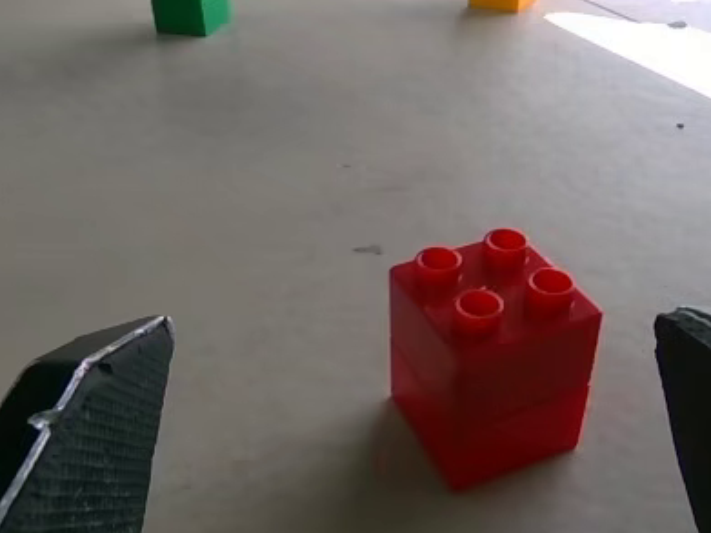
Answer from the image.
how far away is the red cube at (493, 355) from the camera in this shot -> 12.6 centimeters.
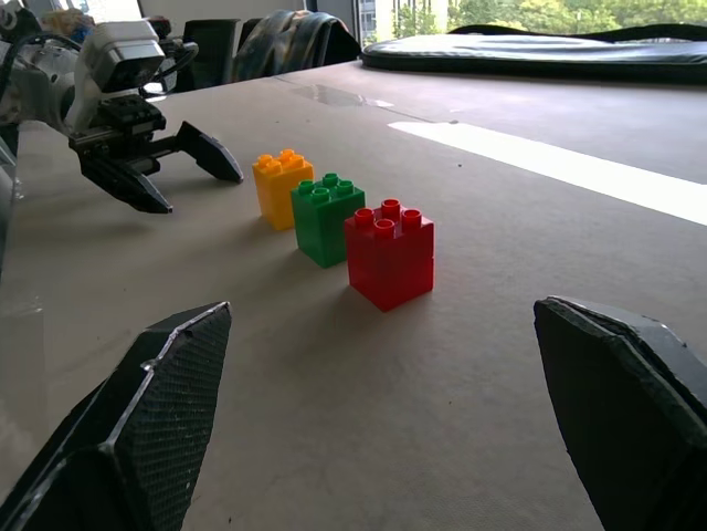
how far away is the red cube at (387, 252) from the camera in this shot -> 18.6 centimeters.
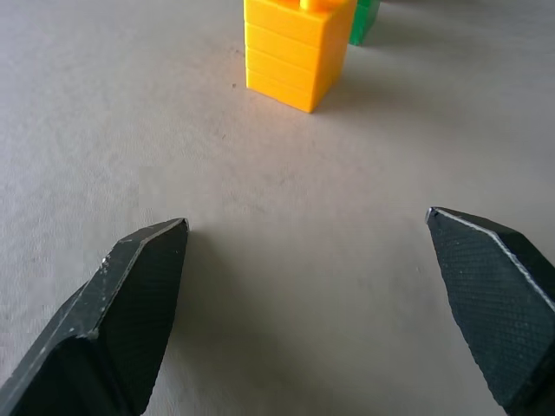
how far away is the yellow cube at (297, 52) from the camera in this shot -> 11.8 centimeters.
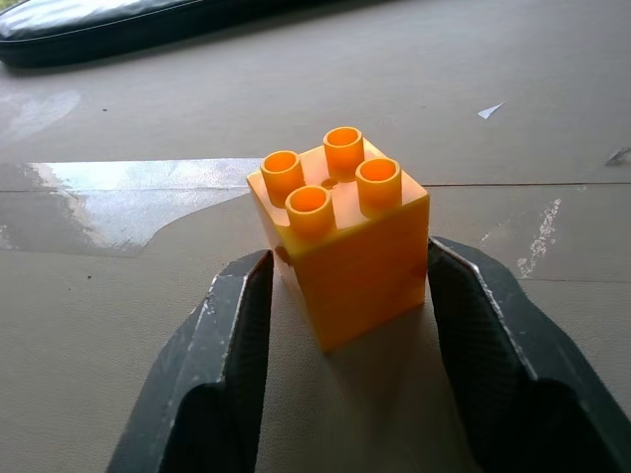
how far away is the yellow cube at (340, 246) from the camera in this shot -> 8.3 centimeters.
